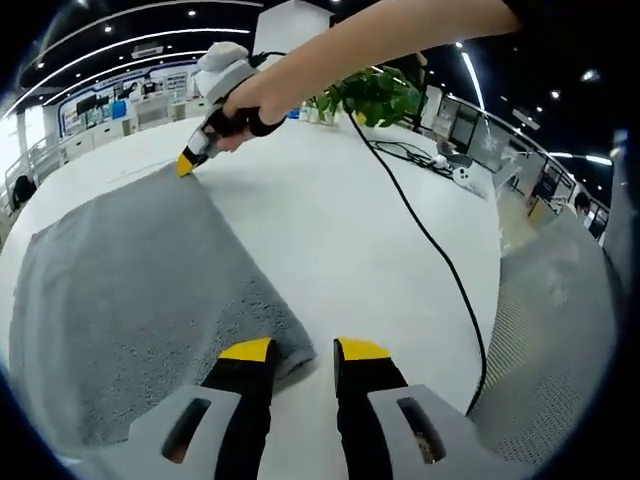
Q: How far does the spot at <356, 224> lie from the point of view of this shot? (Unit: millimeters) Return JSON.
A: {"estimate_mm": 245}
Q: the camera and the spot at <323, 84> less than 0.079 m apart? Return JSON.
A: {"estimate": false}
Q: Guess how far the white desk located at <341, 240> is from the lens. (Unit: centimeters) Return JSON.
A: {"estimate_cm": 21.9}
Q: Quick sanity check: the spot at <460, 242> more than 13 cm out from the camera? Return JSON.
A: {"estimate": true}
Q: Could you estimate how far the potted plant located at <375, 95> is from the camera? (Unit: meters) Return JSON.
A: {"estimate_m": 0.540}
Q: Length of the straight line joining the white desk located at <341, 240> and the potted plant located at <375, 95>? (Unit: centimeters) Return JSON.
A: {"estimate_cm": 59.8}
